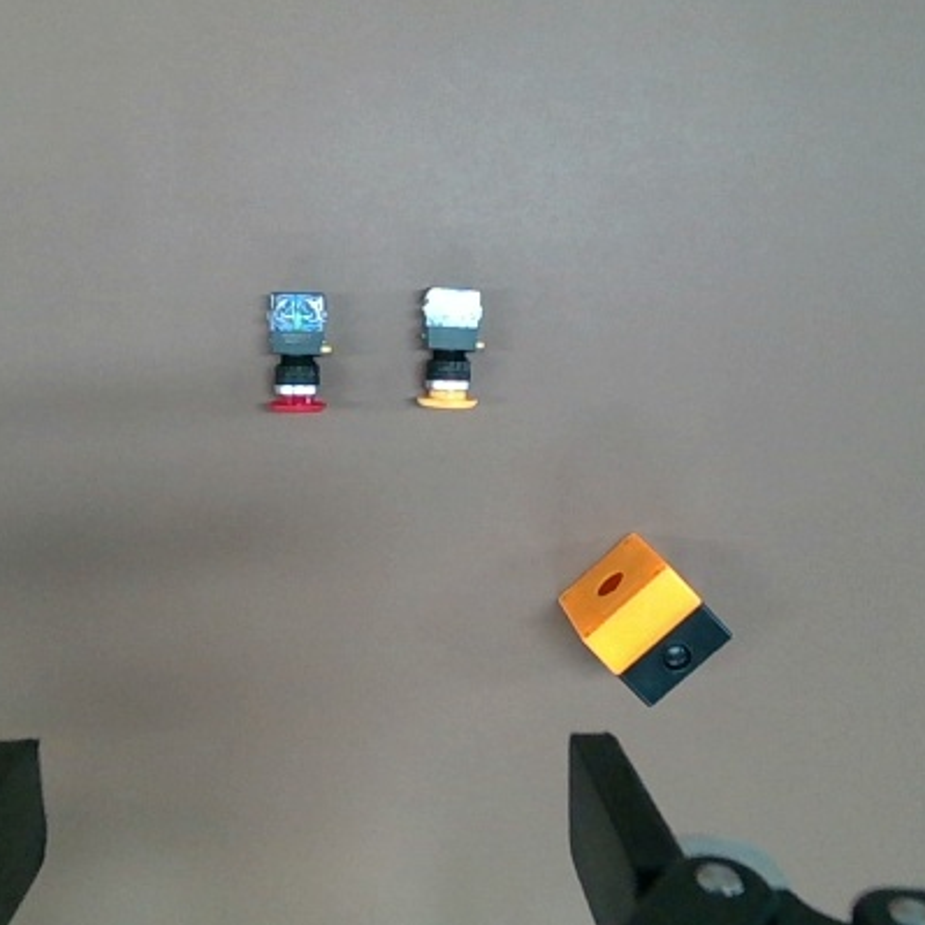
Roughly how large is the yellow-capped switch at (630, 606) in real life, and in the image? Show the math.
Actual size ≈ 9.0 cm
Edge pixels: (593, 565), (687, 670)
Apparent size = √((687 − 593)² + (670 − 565)²) = 141 px
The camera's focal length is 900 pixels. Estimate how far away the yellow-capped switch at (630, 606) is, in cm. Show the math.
Distance = focal length × actual size ÷ apparent size = 900 × 9.0 ÷ 141 = 57.4 cm
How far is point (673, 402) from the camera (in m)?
0.60
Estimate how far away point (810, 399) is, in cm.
60.5
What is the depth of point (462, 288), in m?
0.59
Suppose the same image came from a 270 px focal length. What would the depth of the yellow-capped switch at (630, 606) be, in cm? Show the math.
Distance = focal length × actual size ÷ apparent size = 270 × 9.0 ÷ 141 = 17.2 cm
